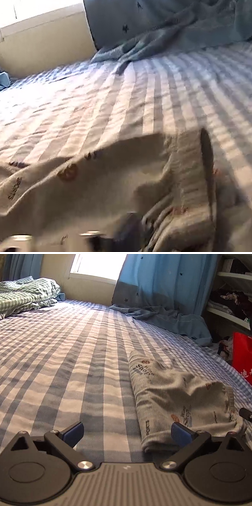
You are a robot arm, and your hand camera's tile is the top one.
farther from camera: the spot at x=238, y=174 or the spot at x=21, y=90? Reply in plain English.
Seen from the camera, of the spot at x=238, y=174 and the spot at x=21, y=90 the further one is the spot at x=21, y=90.
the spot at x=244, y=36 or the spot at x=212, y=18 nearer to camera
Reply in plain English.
For the spot at x=244, y=36 versus the spot at x=212, y=18, closer to the camera is the spot at x=244, y=36.
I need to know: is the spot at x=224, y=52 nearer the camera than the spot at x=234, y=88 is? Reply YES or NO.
NO.
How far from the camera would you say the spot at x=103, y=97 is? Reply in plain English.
From the look of it, the spot at x=103, y=97 is 0.685m from the camera.
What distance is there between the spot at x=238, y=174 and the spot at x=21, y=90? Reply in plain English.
From the spot at x=238, y=174 to the spot at x=21, y=90 it is 1.060m.
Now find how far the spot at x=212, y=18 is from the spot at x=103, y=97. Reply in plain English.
The Euclidean distance from the spot at x=103, y=97 to the spot at x=212, y=18 measures 0.777m.
